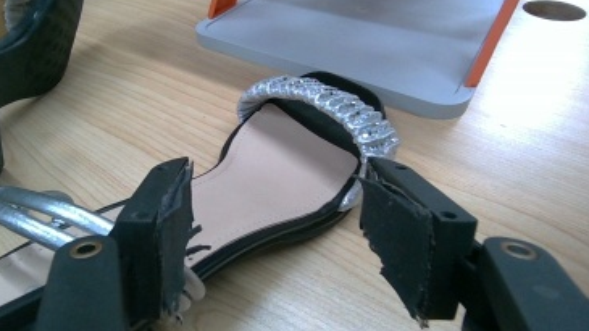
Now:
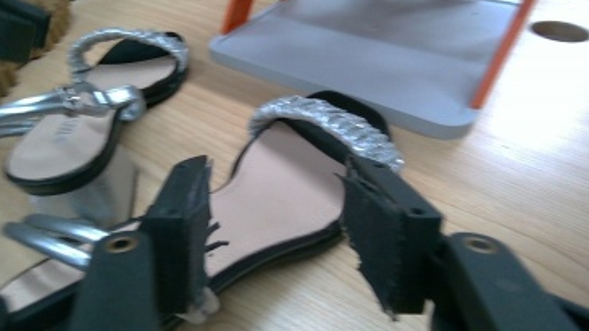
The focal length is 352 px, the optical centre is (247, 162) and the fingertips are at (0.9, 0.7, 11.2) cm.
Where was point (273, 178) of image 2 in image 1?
[263, 160]
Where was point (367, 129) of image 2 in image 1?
[360, 107]
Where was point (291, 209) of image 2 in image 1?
[282, 191]
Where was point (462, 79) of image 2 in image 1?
[456, 59]
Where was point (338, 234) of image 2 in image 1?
[332, 218]
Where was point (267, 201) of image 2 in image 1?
[257, 183]
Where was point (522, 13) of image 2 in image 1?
out of view
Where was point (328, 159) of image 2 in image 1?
[321, 140]
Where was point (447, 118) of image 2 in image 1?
[442, 98]
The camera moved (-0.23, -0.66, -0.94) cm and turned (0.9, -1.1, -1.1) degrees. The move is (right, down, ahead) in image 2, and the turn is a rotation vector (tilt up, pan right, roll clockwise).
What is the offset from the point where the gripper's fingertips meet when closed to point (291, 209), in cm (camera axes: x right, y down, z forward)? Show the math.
Same point in image 1: (282, 191)
Lens distortion: small, but the point shifts too little to triangulate reliably
Estimated depth: about 18.5 cm
Right of the camera = (x - centre x) * depth / focal length = (291 - 247) * 18.5 / 352 = 2.3 cm
Down from the camera = (y - centre y) * depth / focal length = (209 - 162) * 18.5 / 352 = 2.5 cm
From the fingertips = (right, down, depth) - fingertips = (2.3, 2.5, 18.5) - (0.9, 0.7, 11.2) = (1.4, 1.8, 7.3) cm
Between the fingers? no
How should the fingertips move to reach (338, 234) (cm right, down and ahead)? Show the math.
Same point in image 1: (332, 218)
Lens distortion: small
With the camera's turn undone = (332, 218) rotated by (-0.9, 1.1, 1.1) degrees = (338, 226)
Shift in y = 226 - 234 = -8 px, too small to triangulate
Estimated depth: about 18.2 cm
Right of the camera = (x - centre x) * depth / focal length = (338 - 247) * 18.2 / 352 = 4.7 cm
Down from the camera = (y - centre y) * depth / focal length = (234 - 162) * 18.2 / 352 = 3.7 cm
From the fingertips = (right, down, depth) - fingertips = (4.7, 3.7, 18.2) - (0.9, 0.7, 11.2) = (3.8, 3.0, 7.0) cm
Between the fingers? no
